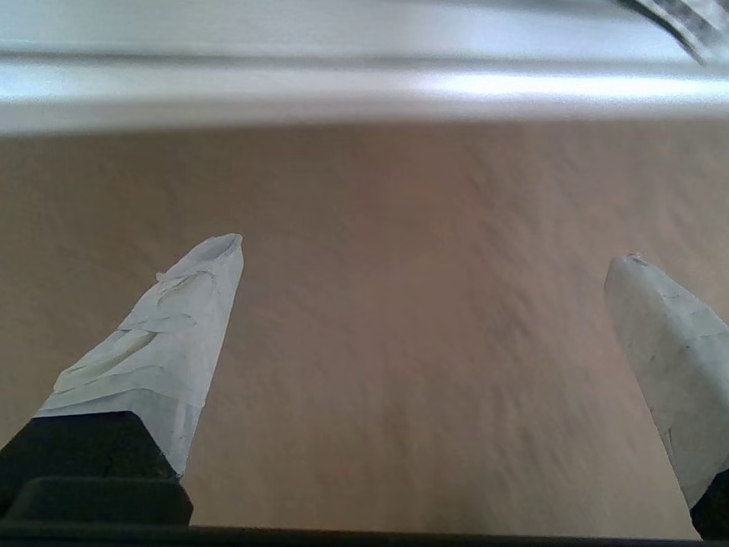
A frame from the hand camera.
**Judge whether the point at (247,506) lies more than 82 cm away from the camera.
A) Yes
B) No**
B

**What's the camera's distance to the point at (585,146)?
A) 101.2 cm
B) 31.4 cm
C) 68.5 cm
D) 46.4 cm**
D

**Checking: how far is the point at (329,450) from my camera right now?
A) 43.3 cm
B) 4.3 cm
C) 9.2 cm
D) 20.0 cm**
A

